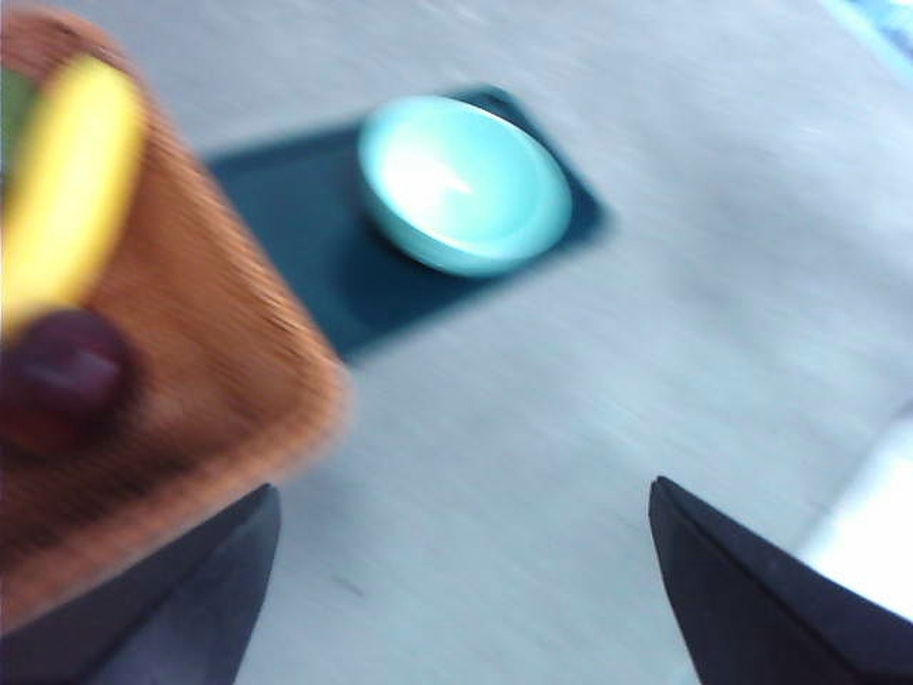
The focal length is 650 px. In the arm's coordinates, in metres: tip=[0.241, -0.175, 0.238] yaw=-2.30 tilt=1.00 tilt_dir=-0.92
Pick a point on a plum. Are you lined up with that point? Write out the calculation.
Plum: pixel (62, 377)
Going straight down, the gripper lands at: (337, 675)
Gap right in the picture: about -0.125 m
Gap up in the picture: about 0.088 m
Picture right, in the arm's axes = (cos(yaw), sin(yaw)) = (cos(-2.30), sin(-2.30)) = (-0.666, -0.746)
Picture up, in the arm's axes = (-sin(yaw), cos(yaw)) = (0.746, -0.666)
Move = gap right * picture right + gap up * picture up = -0.125 * (-0.666, -0.746) + 0.088 * (0.746, -0.666) = (0.149, 0.035) m
Target = tip + move = (0.241, -0.175) + (0.149, 0.035) = (0.390, -0.140) m
Distance to move = sqrt(0.149^2 + 0.035^2) = 0.153 m
Lined up (within 0.02 m)? 0.153 >= 0.02, so no
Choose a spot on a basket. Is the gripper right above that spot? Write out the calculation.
Basket: pixel (173, 414)
Going straight down, the gripper lands at: (337, 675)
Gap right in the picture: about -0.094 m
Gap up in the picture: about 0.109 m
Picture right, in the arm's axes = (cos(yaw), sin(yaw)) = (cos(-2.30), sin(-2.30)) = (-0.666, -0.746)
Picture up, in the arm's axes = (-sin(yaw), cos(yaw)) = (0.746, -0.666)
Move = gap right * picture right + gap up * picture up = -0.094 * (-0.666, -0.746) + 0.109 * (0.746, -0.666) = (0.144, -0.002) m
Target = tip + move = (0.241, -0.175) + (0.144, -0.002) = (0.385, -0.177) m
Distance to move = sqrt(0.144^2 + (-0.002)^2) = 0.144 m
Lined up (within 0.02 m)? 0.144 >= 0.02, so no
